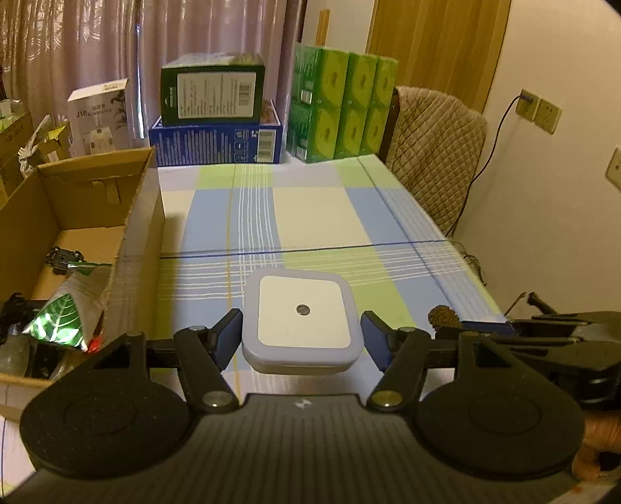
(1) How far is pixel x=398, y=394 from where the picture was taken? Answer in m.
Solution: I'd estimate 0.061 m.
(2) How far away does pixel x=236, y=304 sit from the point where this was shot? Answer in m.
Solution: Maybe 0.338 m.
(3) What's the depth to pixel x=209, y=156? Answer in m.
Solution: Roughly 0.568 m.
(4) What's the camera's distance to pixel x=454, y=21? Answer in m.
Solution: About 0.579 m.
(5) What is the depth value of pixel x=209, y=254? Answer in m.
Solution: About 0.393 m from the camera.
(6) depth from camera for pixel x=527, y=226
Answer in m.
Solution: It's about 0.715 m away.
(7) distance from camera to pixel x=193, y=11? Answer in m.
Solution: About 1.008 m from the camera.
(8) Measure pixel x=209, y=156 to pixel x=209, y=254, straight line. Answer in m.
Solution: About 0.274 m apart.
